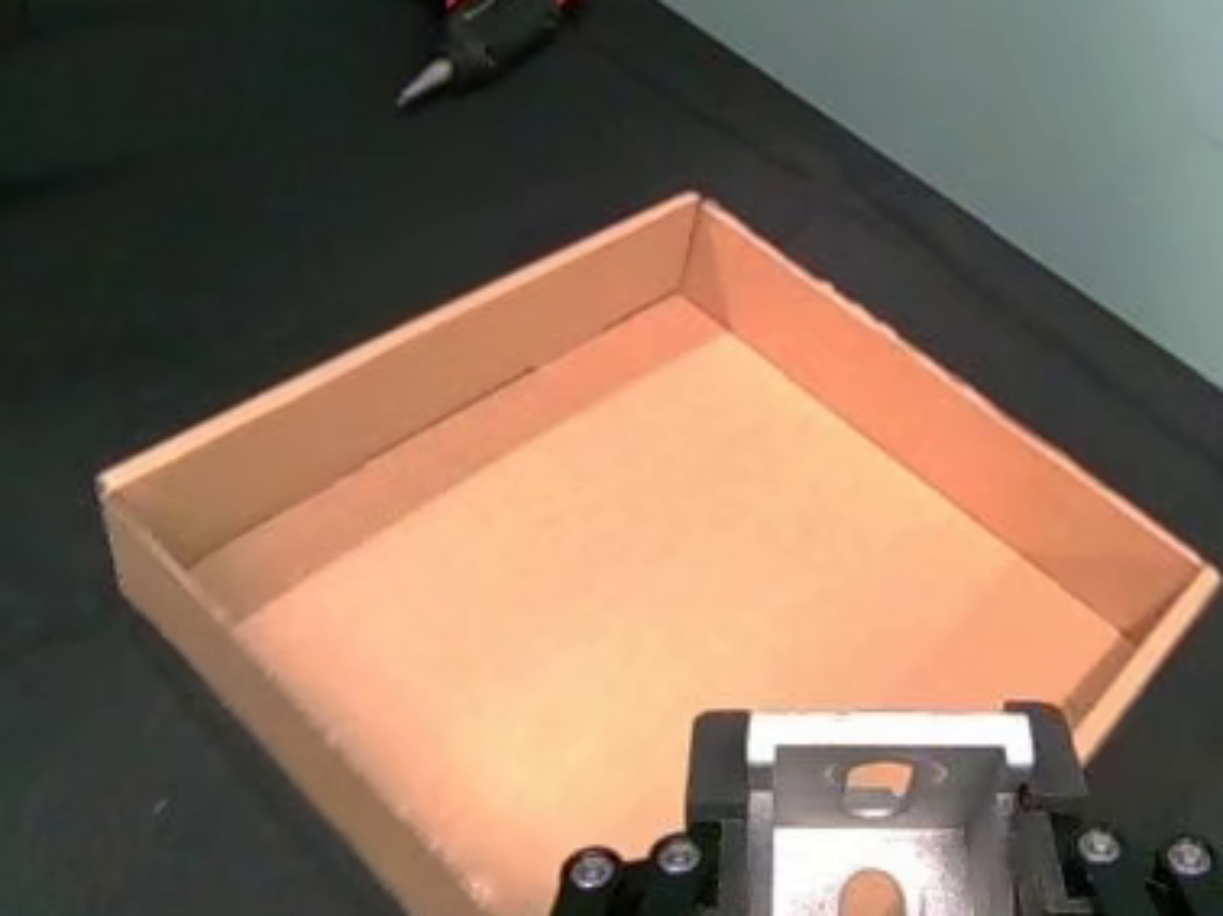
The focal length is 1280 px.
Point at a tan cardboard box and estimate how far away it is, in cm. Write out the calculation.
Position in the image: (635, 490)
Edges: (279, 759), (1004, 417)
Span in pixels = √((1004 - 279)² + (759 - 417)²) = 802 px
Real span ≈ 21.3 cm
Depth = focal length · real span / span in pixels = 1280 · 21.3 / 802 = 34.0 cm
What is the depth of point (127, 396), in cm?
35.1
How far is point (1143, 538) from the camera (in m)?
0.359
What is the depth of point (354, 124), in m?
0.465
